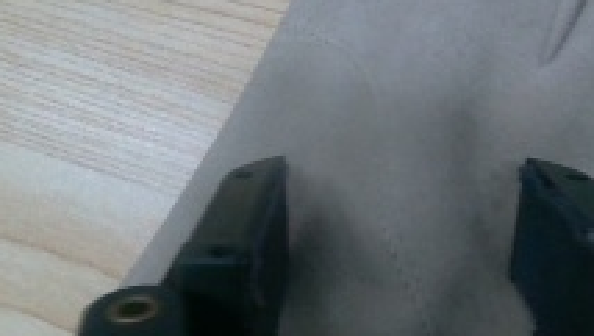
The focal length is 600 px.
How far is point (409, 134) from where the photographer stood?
10.6 cm

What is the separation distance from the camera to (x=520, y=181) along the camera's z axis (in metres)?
0.093

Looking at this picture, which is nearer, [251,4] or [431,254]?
[431,254]

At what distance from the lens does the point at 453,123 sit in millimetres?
106

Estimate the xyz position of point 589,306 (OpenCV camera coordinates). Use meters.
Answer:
(0.037, 0.017, 0.072)

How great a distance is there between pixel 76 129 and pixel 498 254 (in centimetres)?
9.2

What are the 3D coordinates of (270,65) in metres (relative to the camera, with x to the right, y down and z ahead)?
(-0.005, -0.023, 0.134)

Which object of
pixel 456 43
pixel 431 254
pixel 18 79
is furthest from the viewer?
pixel 18 79

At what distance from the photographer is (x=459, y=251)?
0.313 ft

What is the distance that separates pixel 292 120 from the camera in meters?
0.113

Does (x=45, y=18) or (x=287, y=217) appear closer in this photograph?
(x=287, y=217)

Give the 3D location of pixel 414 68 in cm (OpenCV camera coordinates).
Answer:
(2.3, -1.9, 11.4)

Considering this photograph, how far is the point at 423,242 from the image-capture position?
9.6cm

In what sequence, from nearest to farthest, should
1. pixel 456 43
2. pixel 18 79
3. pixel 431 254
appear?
pixel 431 254, pixel 456 43, pixel 18 79

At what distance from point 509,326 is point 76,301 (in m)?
0.079

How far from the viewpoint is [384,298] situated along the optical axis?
9.3 cm

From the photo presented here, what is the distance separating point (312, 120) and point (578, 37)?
0.182ft

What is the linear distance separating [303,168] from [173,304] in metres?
0.042

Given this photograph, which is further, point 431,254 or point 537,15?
point 537,15

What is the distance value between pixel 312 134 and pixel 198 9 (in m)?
0.057

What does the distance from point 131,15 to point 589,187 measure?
112 mm

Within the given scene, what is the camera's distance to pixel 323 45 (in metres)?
0.124

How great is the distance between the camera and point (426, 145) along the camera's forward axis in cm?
10.4
